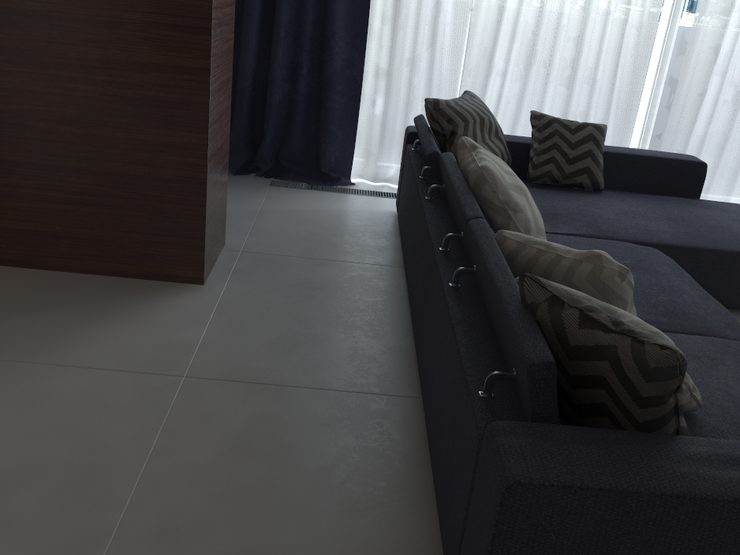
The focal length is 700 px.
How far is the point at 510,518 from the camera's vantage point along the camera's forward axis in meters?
1.19

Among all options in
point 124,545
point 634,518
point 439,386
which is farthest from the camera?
point 439,386

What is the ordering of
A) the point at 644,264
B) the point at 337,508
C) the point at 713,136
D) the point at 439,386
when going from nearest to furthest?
the point at 337,508 < the point at 439,386 < the point at 644,264 < the point at 713,136

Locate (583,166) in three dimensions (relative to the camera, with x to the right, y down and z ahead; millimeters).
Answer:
(1086, -564, 3518)

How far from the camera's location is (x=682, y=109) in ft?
13.8

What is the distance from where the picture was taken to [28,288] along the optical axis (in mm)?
2631

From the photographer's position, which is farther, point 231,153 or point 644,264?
point 231,153

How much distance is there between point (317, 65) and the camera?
4.10 m

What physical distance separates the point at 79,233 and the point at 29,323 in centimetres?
46

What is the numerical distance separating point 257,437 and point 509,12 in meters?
3.08

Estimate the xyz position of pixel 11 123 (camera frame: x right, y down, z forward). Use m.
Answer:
(-1.33, -0.57, 2.55)

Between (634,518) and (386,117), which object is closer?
(634,518)

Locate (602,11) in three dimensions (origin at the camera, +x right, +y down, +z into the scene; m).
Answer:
(1.37, -1.57, 4.00)

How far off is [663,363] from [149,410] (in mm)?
1425

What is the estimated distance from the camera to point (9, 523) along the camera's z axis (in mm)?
1613

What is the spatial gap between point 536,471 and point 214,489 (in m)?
0.91

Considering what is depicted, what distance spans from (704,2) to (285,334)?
10.4ft

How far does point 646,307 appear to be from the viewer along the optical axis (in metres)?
2.33

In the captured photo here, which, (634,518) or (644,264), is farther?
(644,264)

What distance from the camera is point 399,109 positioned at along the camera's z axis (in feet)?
13.9

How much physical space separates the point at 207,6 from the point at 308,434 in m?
1.50

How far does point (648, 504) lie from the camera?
118cm

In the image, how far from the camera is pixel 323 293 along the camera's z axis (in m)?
2.87
